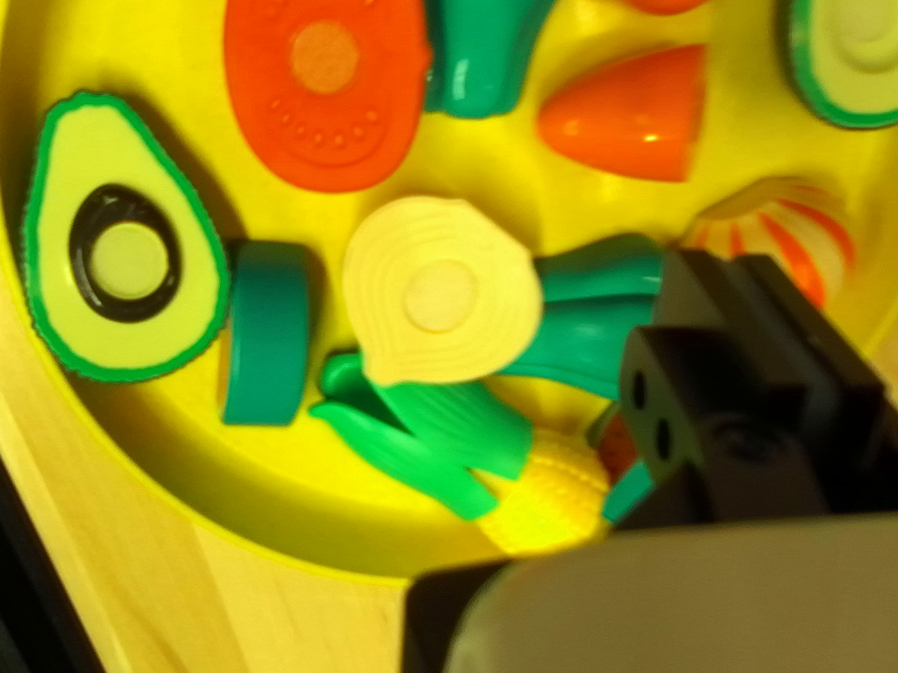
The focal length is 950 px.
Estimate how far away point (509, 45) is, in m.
0.221
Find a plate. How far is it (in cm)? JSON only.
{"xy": [322, 553], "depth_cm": 27.4}
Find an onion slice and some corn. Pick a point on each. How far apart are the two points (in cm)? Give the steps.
Onion slice: pixel (439, 294), depth ≈ 23.9 cm
Corn: pixel (551, 494), depth ≈ 10.3 cm
Gap in the image plane ≈ 2.9 cm
Depth gap = 23.9 - 10.3 = 13.6 cm
Straight-line distance = sqrt(gap in the image plane^2 + depth gap^2) = sqrt(2.9^2 + 13.6^2) = 13.9 cm
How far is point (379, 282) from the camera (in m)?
0.240
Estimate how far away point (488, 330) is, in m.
0.240
